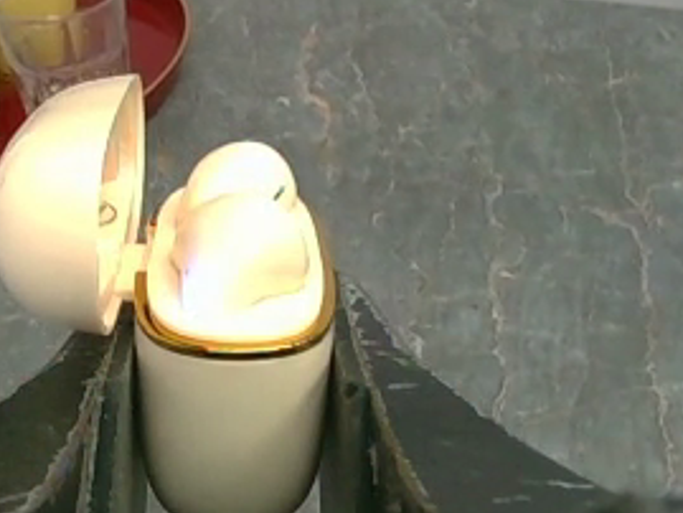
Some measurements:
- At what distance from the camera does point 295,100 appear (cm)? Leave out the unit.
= 63.9
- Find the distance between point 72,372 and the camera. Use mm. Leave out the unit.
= 107
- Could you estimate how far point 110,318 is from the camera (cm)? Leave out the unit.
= 11.9
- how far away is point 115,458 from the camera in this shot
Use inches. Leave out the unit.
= 3.6
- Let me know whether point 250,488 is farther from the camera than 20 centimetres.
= no
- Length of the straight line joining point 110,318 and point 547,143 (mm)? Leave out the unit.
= 503
